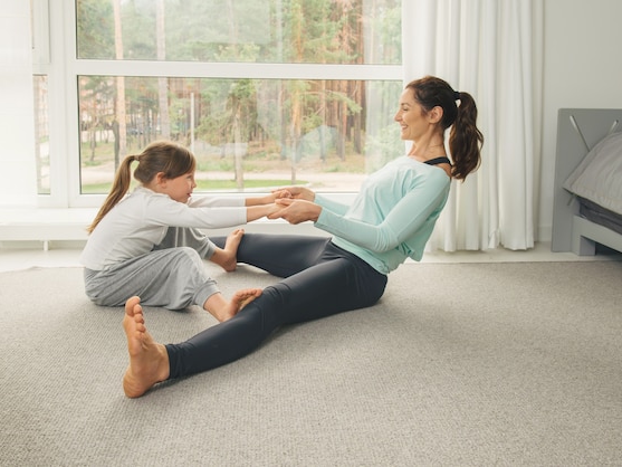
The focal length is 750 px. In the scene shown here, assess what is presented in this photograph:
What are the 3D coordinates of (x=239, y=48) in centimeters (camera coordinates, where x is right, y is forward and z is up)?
(-35, 369, 90)

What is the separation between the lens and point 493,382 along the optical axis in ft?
5.91

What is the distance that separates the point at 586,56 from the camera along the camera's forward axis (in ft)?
12.1

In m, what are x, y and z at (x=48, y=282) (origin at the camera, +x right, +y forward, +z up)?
(-0.96, 2.76, -0.18)

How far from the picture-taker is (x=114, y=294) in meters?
2.37

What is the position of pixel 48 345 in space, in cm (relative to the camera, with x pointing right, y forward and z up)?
(-71, 203, -30)

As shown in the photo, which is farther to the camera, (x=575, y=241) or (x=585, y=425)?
(x=575, y=241)

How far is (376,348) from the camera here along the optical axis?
2.05 meters

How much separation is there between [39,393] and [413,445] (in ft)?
2.76

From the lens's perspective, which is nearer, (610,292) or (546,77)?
(610,292)

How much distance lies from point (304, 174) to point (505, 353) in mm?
2045

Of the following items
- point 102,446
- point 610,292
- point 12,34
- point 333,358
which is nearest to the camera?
point 102,446

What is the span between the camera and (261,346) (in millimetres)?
2027

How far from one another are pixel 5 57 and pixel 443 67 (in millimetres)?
1962

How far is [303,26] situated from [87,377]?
7.94 ft

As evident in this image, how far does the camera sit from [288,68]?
3.71 m

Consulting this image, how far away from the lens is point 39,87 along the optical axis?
11.7 feet

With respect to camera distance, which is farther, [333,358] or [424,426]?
[333,358]

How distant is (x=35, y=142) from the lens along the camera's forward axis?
3.42 meters

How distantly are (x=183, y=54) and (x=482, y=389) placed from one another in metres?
2.48

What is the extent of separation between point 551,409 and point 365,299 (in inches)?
33.2

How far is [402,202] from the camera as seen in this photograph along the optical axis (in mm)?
2235

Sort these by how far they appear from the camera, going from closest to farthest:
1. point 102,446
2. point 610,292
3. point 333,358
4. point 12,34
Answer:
point 102,446 → point 333,358 → point 610,292 → point 12,34
